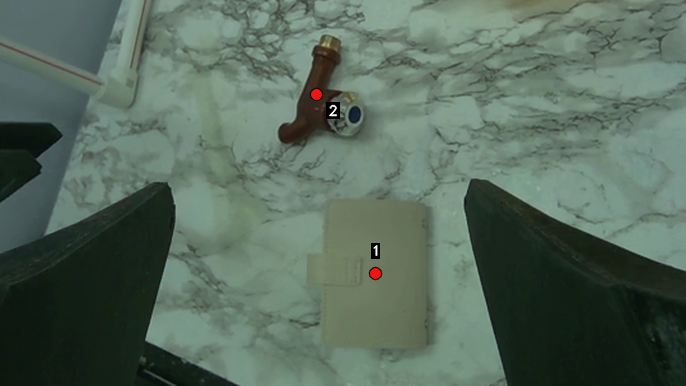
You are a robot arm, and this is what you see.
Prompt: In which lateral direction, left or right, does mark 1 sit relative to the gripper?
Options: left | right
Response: right

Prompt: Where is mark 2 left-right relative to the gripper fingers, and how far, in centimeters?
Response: left 1.2 cm

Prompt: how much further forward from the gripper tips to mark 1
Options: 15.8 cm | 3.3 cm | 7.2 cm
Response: 7.2 cm

